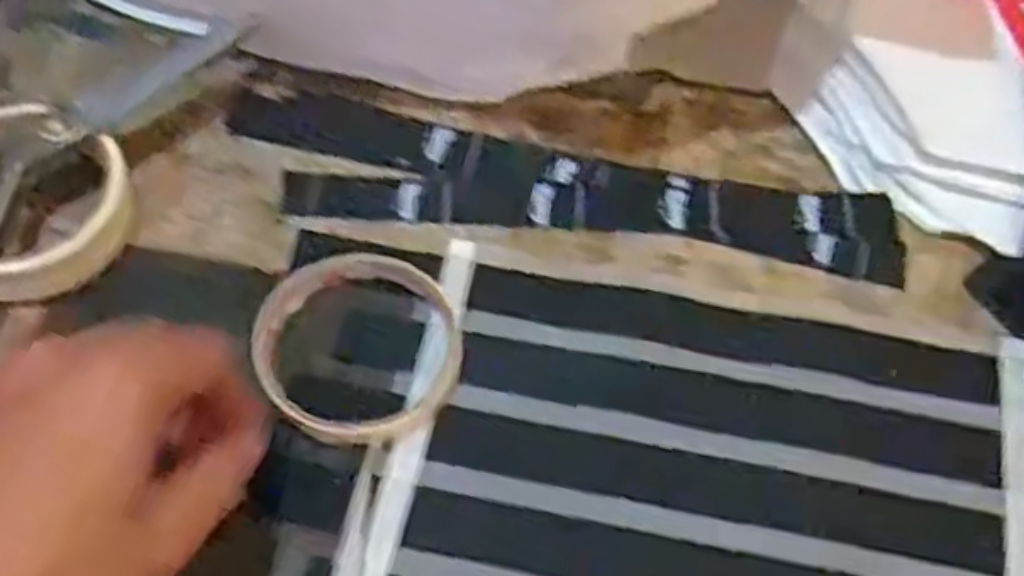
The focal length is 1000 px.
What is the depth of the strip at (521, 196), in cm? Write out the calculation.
Edge pixels: (232, 128), (902, 251)
Real size ≈ 31.8 cm
Apparent size = √((902 − 232)² + (251 − 128)²) = 681 px
Depth = focal length × real size ÷ apparent size = 1000 × 31.8 ÷ 681 = 46.7 cm
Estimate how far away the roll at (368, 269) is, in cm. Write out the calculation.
Edge pixels: (249, 349), (462, 349)
Real size ≈ 8.9 cm
Apparent size = 462 − 249 = 213 px
Depth = focal length × real size ÷ apparent size = 1000 × 8.9 ÷ 213 = 41.8 cm
